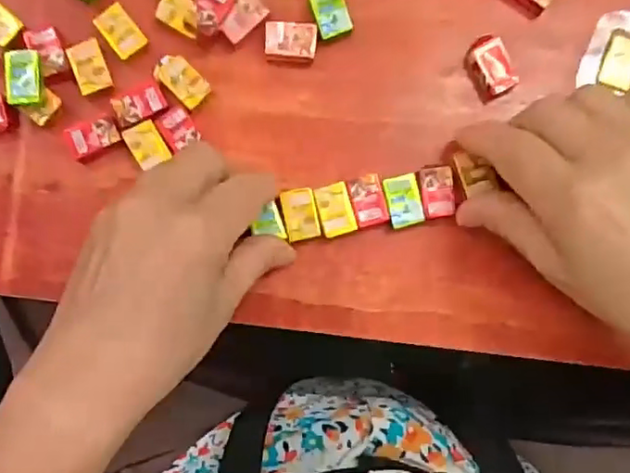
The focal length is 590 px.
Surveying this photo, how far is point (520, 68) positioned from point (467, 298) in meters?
0.120

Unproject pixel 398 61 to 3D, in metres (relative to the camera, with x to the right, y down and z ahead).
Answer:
(0.042, -0.089, 0.322)

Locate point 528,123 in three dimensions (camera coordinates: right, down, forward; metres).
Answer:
(0.094, -0.048, 0.277)

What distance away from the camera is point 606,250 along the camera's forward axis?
23.9cm

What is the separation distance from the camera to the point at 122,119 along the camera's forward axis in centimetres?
29.9

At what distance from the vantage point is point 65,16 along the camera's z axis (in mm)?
305

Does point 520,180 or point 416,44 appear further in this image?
point 416,44

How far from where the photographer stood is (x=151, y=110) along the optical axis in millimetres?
301

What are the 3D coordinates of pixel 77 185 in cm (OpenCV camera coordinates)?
(-12.4, -2.5, 30.4)

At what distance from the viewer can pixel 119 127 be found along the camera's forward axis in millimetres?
298

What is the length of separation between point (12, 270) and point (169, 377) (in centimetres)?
12.3

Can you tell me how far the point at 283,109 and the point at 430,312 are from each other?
12.8cm

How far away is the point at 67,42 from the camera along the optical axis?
0.993 ft

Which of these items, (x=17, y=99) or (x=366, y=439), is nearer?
(x=17, y=99)

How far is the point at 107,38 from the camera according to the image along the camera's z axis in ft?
0.998

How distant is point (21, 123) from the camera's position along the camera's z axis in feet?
0.987

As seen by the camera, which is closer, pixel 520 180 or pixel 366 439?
pixel 520 180

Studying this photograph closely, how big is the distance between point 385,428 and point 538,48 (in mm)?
217

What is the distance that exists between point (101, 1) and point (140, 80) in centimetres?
4.5

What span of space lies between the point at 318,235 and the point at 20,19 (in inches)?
7.25

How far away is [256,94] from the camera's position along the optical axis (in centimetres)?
30.9
